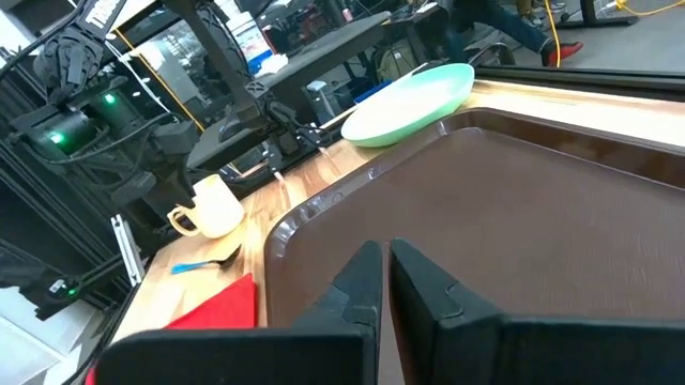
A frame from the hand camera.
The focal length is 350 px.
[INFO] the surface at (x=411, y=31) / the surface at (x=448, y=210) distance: 230.0 cm
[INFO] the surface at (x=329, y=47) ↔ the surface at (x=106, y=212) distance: 75.1 cm
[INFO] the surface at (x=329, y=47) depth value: 107.4 cm
